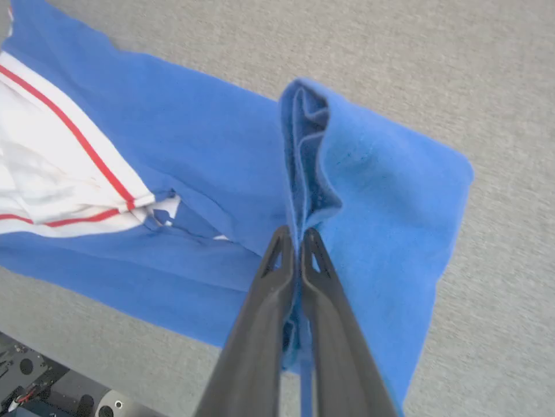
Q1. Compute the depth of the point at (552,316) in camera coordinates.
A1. Looks like 6.3 inches.

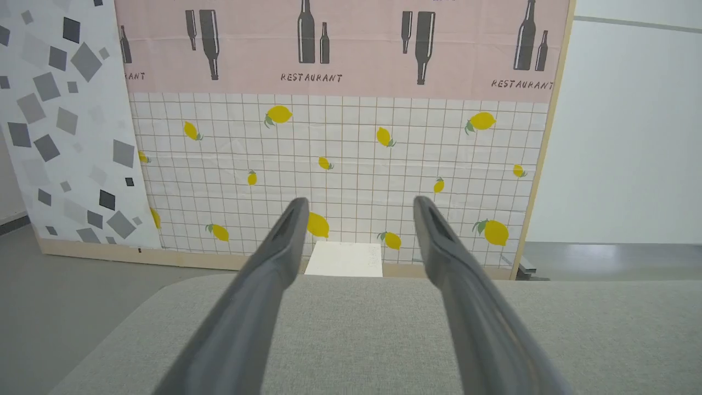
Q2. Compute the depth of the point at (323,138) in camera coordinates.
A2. Looks like 31.8 inches.

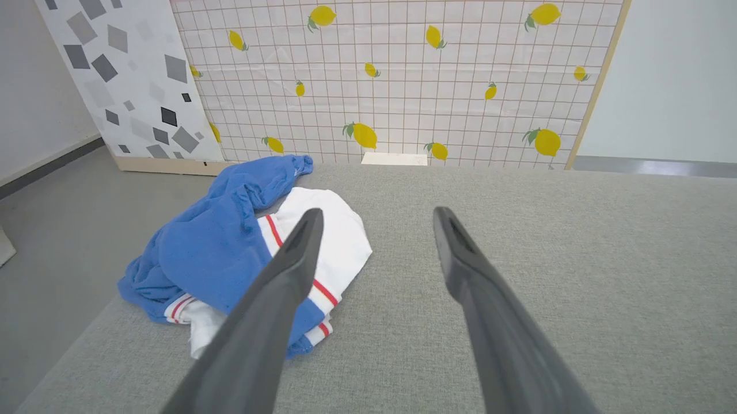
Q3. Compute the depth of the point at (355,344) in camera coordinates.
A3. Looks like 8.6 inches.

